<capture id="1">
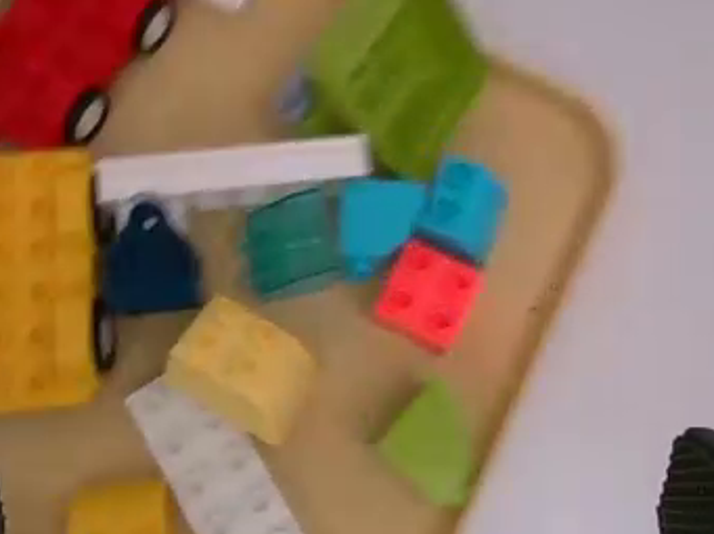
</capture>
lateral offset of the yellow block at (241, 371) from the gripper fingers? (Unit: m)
Should be 0.031m to the left.

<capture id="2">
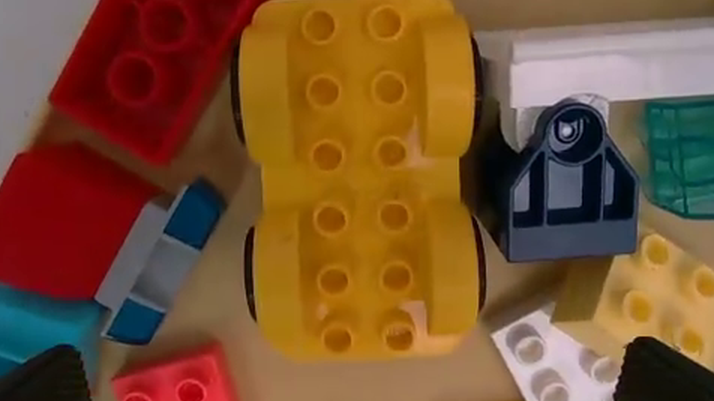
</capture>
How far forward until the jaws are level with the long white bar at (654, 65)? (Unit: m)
0.058m more.

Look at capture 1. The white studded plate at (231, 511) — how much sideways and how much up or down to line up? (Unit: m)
0.036m to the left and 0.161m down should do it.

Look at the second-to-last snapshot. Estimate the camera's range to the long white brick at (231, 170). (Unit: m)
I'd say 0.300m.

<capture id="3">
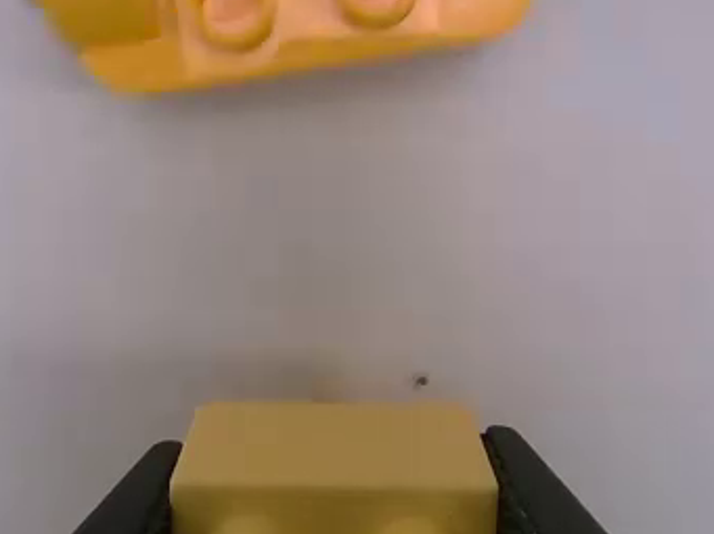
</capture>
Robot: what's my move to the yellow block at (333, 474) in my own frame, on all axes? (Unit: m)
Move 0.000m to the left, 0.012m up and 0.011m back.

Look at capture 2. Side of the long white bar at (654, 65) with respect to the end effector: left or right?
Looks like right.

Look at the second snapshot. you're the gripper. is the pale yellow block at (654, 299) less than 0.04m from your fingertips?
Nope

